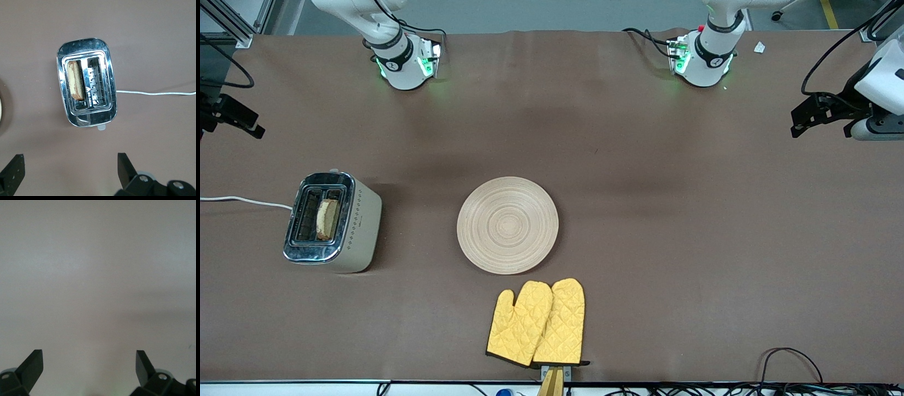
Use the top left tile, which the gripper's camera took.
Any idea how wide the toaster at column 87, row 81 is? A rough figure will do. Reply in plain English.

Width-wise, the toaster at column 87, row 81 comes in at 15 cm.

What's the camera depth reading for the bread at column 74, row 79? A rough figure will do. Reply in plain English.

The distance between the lens and the bread at column 74, row 79 is 44 cm.

How wide do my fingers need to spread to hold the bread at column 74, row 79? A rough figure will do. Reply in plain English.

The estimated width of the bread at column 74, row 79 is 4 cm.

I'd like the real length of the bread at column 74, row 79, please. A rough figure will do. Reply in plain English.

The estimate for the length of the bread at column 74, row 79 is 11 cm.

What is the maximum extent of the toaster at column 87, row 81? A rough figure will do. Reply in plain English.

The physical length of the toaster at column 87, row 81 comes to roughly 25 cm.

Estimate how far from the lens the toaster at column 87, row 81 is. A rough figure will do. Reply in plain English.

Relative to the camera, the toaster at column 87, row 81 sits at a depth of 45 cm.

